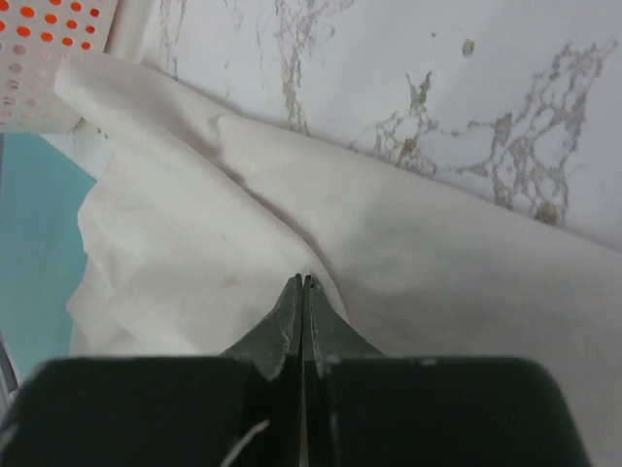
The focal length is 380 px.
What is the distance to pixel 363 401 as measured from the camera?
3.2cm

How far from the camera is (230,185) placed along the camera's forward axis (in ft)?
0.569

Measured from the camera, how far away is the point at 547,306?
0.340 feet

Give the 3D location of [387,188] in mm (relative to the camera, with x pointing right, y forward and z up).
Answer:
(27, 132, 16)

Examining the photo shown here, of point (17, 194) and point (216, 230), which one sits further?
point (17, 194)

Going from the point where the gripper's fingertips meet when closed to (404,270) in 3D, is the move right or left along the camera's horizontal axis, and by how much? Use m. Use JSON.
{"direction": "right", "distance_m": 0.035}

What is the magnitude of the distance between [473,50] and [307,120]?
0.221ft

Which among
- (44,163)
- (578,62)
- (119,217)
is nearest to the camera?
(578,62)

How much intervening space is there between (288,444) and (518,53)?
0.119 meters

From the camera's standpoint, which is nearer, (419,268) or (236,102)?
(419,268)

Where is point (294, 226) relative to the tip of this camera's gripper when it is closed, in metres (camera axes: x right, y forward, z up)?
(-0.004, 0.010, 0.024)

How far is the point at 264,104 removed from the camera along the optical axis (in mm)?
175

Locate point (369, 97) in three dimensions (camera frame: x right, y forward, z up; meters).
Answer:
(0.023, 0.141, 0.051)

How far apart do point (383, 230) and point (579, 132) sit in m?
0.063

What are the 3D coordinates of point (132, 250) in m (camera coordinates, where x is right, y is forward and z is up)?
(-0.107, 0.228, -0.010)

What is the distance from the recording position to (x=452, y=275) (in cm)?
12.0

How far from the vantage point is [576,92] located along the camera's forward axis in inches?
3.99

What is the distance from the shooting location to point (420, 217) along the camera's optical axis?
0.412 feet

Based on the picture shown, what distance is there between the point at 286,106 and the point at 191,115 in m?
0.055

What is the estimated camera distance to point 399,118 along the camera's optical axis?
0.133 meters

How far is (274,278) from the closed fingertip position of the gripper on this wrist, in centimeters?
1.9

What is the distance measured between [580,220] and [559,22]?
2.15 inches

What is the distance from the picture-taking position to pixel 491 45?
11.4 cm

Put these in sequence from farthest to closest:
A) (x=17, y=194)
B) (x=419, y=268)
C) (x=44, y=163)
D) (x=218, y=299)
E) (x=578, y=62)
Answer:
(x=17, y=194) > (x=44, y=163) > (x=218, y=299) > (x=419, y=268) > (x=578, y=62)

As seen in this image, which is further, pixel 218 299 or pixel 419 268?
pixel 218 299

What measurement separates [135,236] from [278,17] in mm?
145

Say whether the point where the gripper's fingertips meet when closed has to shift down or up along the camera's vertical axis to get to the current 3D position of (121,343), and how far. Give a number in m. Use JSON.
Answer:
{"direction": "down", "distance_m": 0.049}
